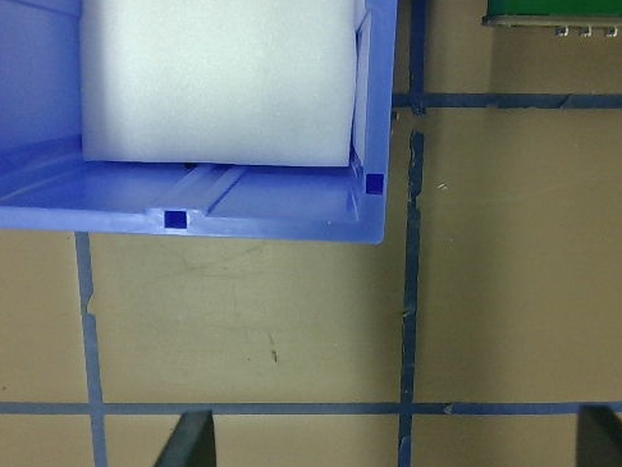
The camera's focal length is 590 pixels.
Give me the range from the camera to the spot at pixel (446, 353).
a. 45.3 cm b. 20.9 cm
a.
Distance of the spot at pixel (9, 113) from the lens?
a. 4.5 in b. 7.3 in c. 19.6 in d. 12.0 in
d.
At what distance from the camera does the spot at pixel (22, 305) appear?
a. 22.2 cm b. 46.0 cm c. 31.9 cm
b.
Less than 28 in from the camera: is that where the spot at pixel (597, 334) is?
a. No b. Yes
b.
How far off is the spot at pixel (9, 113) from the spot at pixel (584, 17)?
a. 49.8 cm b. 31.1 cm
b.
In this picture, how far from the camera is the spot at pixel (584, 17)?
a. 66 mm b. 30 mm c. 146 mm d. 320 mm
d.
